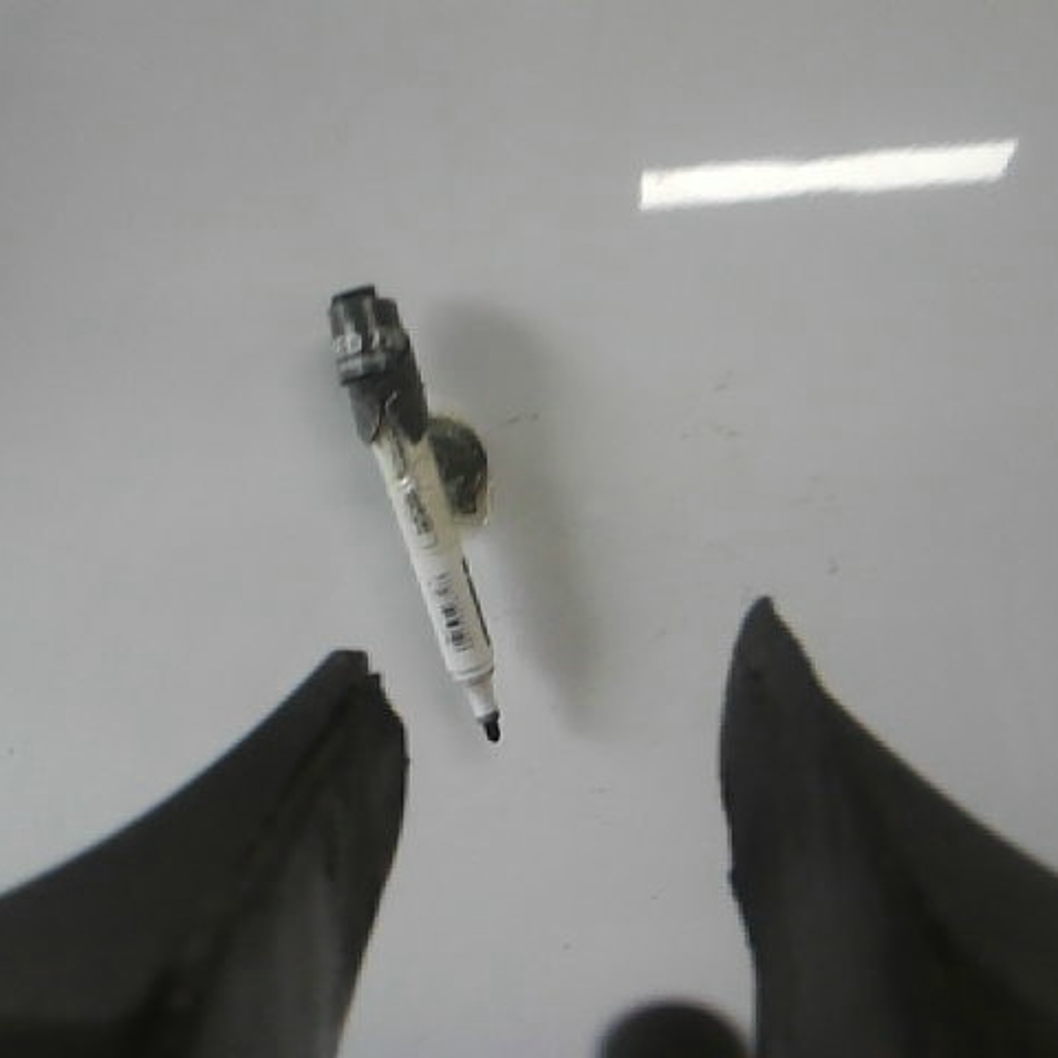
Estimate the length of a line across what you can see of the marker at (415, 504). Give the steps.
Physical span ≈ 13.3 cm
Edges: (354, 288), (478, 723)
Span in the image = √((478 - 354)² + (723 - 288)²) = 452 px
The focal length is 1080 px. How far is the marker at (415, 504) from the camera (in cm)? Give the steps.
Depth = focal length · physical span / span in the image = 1080 · 13.3 / 452 = 31.8 cm
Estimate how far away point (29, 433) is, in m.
0.326
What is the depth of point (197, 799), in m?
0.088
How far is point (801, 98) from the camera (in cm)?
30.3
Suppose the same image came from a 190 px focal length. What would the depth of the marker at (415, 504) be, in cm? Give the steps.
Depth = focal length · physical span / span in the image = 190 · 13.3 / 452 = 5.6 cm
